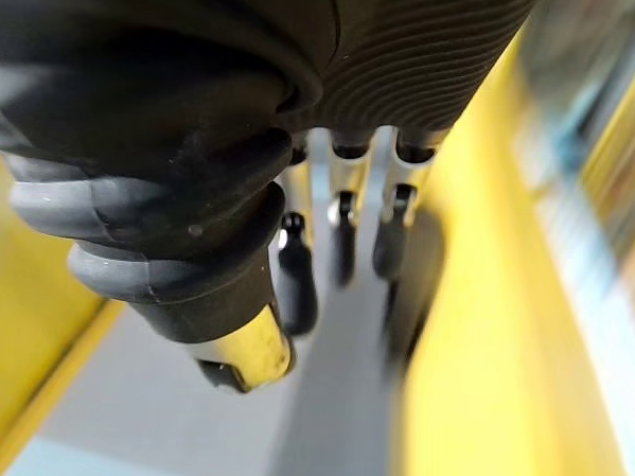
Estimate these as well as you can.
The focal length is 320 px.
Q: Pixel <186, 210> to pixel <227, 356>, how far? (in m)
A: 0.059
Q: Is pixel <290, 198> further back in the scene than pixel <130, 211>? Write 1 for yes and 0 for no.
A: 1
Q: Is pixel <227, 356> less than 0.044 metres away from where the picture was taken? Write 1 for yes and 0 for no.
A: 0
